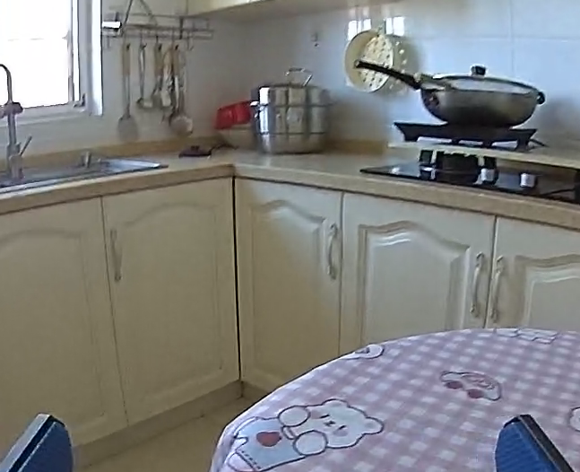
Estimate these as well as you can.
(1) which of the surface at [407, 308] and the surface at [172, 455] does the camera see from farther away
Solution: The surface at [172, 455].
(2) which of the surface at [365, 423] and the surface at [20, 248] does the camera see from farther away
Solution: The surface at [20, 248].
(3) which of the surface at [163, 458] and the surface at [489, 323] does the camera see from farther away
Solution: The surface at [163, 458].
(4) is the surface at [476, 320] further away than 53 cm from cam
Answer yes or no.
Solution: Yes.
(5) Estimate how far the surface at [489, 323] lies from the surface at [365, 423] in the physical scene.
Solution: 77.0 cm.
